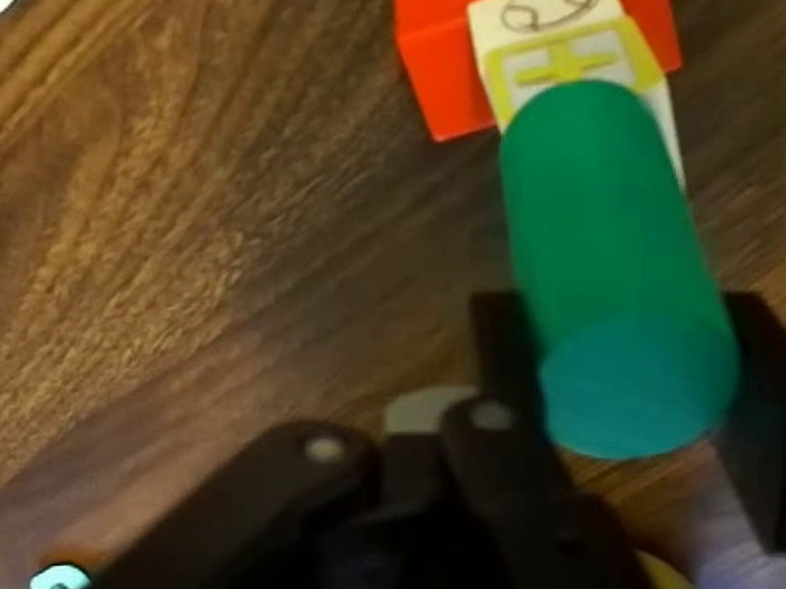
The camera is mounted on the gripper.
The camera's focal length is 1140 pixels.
Tell me how far into the scene the green cylinder sits, measured from the camera. Answer in inches. Just the number. Answer: 6.4
Before the grasp: does the green cylinder fit within a 3 inches grip aperture? Write 1 for yes and 0 for no. Answer: 1
